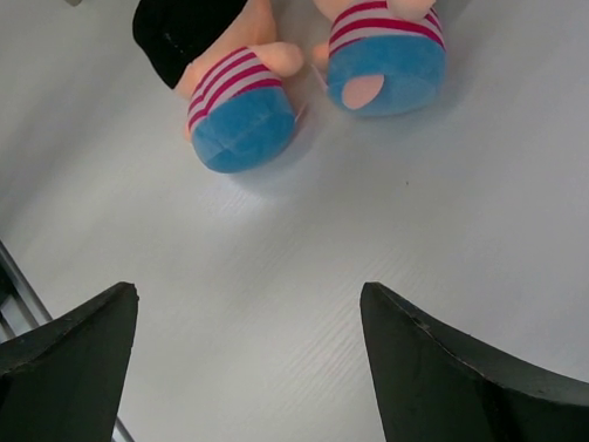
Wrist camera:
my fingertips and the toy at (204, 22): how far apart? In cm, please. Answer in JSON.
Answer:
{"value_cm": 25.4}
State the lateral offset of the striped shirt at (240, 73) with respect to the gripper tips. In cm, please. Answer in JSON. Positive means right.
Answer:
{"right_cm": -1.0}
How far should the end effector advance along its axis to be level with the striped shirt at (240, 73)? In cm, please. Answer in JSON.
Answer:
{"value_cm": 21.8}
